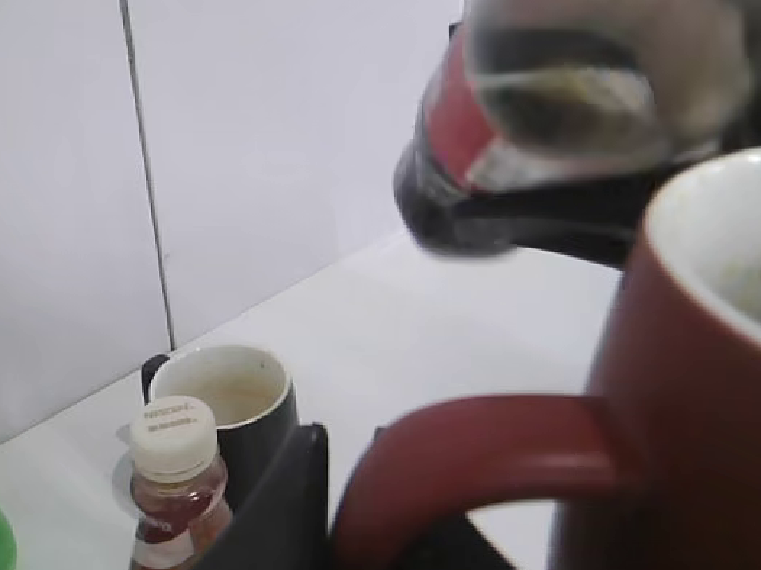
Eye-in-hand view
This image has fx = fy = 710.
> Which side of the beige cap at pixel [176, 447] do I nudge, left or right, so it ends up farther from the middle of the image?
right
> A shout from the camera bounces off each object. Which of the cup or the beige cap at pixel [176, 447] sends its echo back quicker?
the cup
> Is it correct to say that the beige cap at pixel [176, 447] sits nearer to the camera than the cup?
no
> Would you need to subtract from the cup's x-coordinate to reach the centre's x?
yes
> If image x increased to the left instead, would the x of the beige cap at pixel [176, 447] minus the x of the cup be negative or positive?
positive
